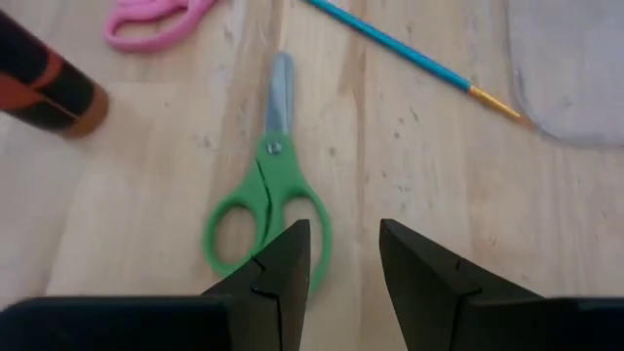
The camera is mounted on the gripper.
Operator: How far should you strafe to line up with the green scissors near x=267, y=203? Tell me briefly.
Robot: Roughly 32 mm left for the green scissors near x=267, y=203.
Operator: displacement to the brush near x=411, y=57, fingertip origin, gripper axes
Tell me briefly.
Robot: Roughly 40 mm right, 57 mm up and 79 mm forward.
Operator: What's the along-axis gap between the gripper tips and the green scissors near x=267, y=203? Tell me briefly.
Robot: 36 mm forward.
